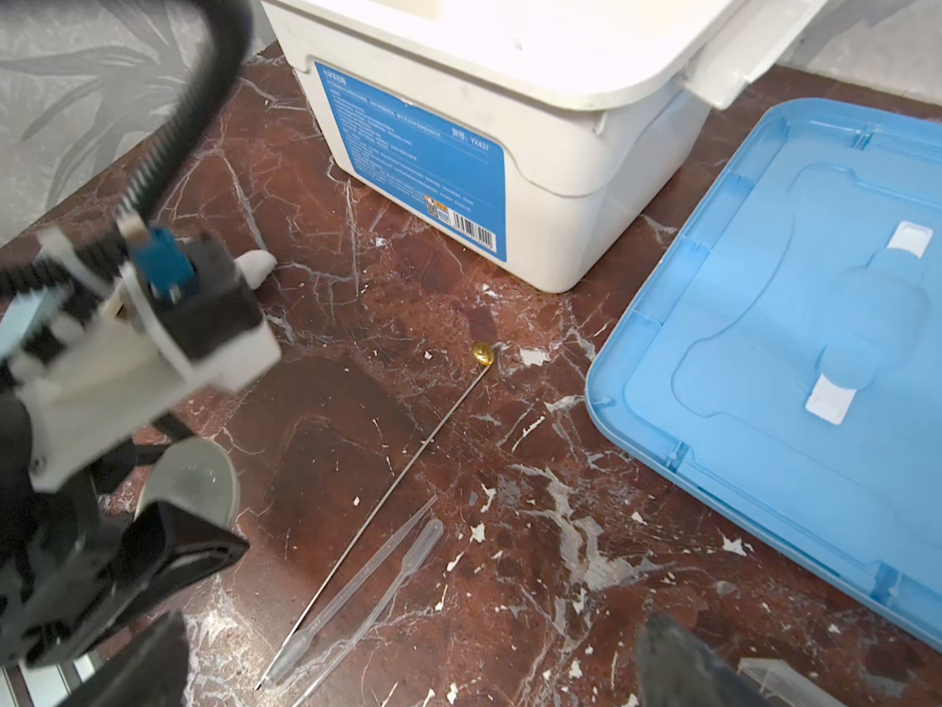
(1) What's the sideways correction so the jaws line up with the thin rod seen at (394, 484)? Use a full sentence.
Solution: The off-center distance of the thin rod seen at (394, 484) from the gripper centerline is 0.2 inches to the left.
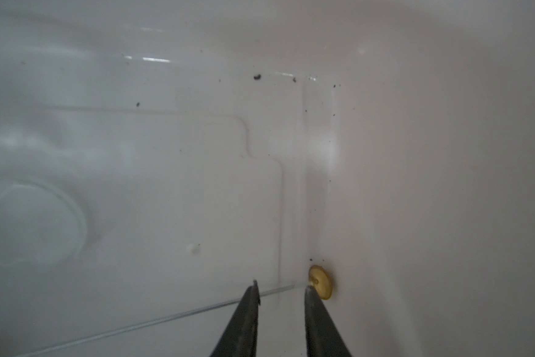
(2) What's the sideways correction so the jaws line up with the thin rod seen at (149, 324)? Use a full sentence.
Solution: The off-center distance of the thin rod seen at (149, 324) from the gripper centerline is 2.9 inches to the left.
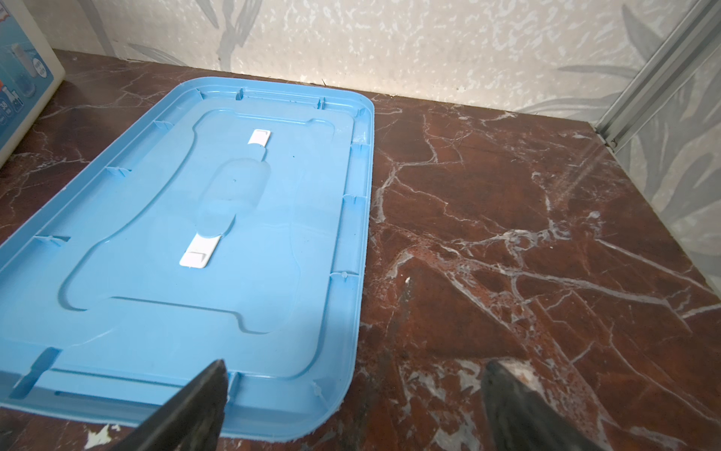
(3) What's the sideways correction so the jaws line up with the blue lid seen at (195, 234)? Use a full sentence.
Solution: The off-center distance of the blue lid seen at (195, 234) from the gripper centerline is 4.7 inches to the left.
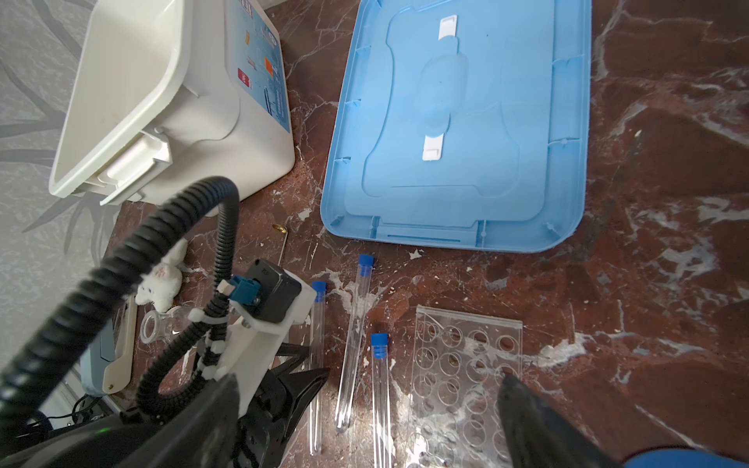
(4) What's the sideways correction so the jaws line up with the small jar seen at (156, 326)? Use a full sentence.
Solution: The off-center distance of the small jar seen at (156, 326) from the gripper centerline is 9.3 inches to the left.
